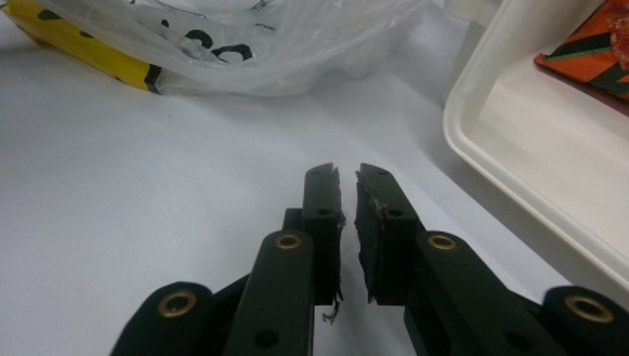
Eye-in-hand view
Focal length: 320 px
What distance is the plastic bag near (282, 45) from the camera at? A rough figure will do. 0.17 metres
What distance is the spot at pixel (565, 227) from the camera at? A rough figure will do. 0.11 metres
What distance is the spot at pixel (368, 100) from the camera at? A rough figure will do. 0.18 metres
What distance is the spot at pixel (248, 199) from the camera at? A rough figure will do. 0.14 metres
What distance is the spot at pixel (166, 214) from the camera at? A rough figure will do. 0.13 metres
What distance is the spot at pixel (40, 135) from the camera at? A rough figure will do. 0.15 metres
